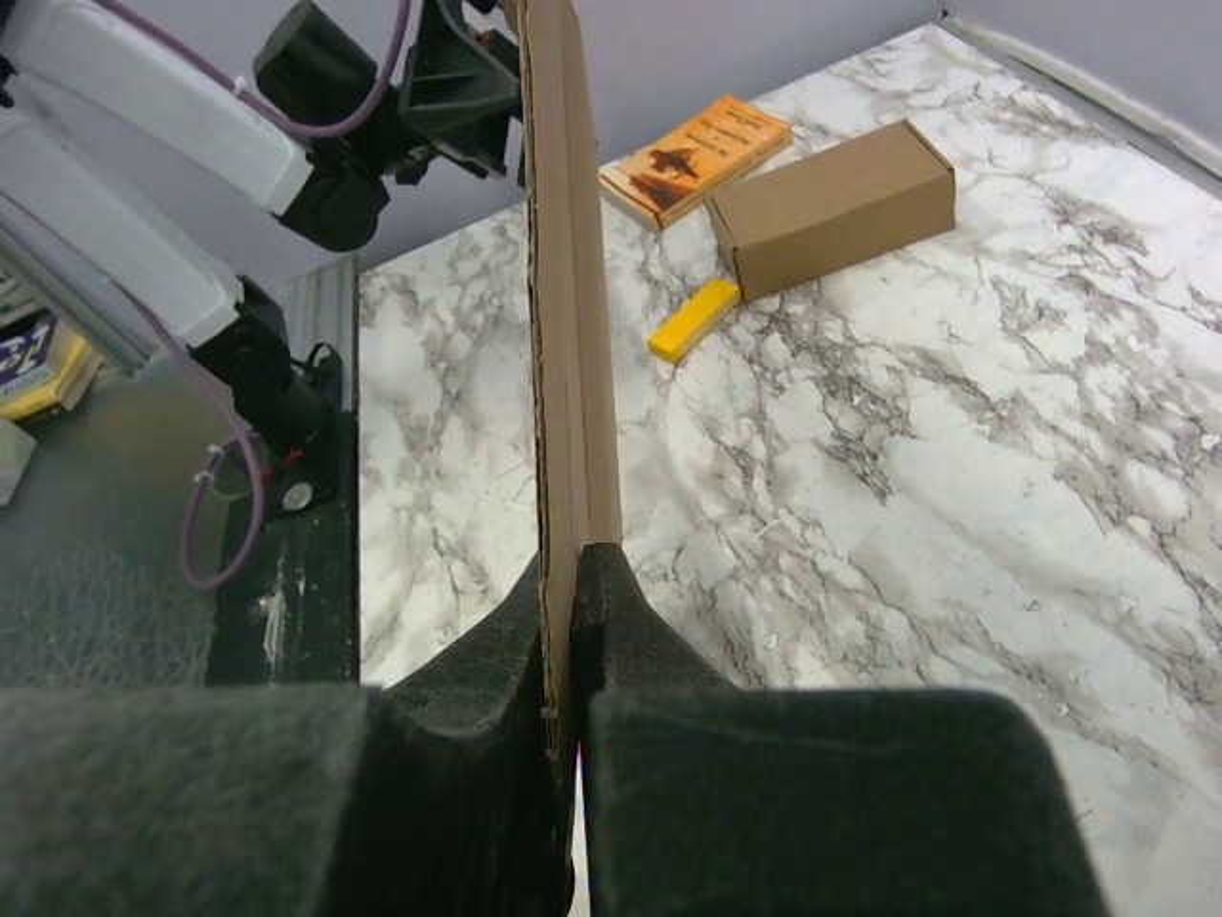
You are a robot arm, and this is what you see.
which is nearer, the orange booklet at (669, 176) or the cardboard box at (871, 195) cardboard box
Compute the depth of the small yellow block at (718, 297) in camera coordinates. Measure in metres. 0.629
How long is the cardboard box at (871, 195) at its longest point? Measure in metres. 0.186
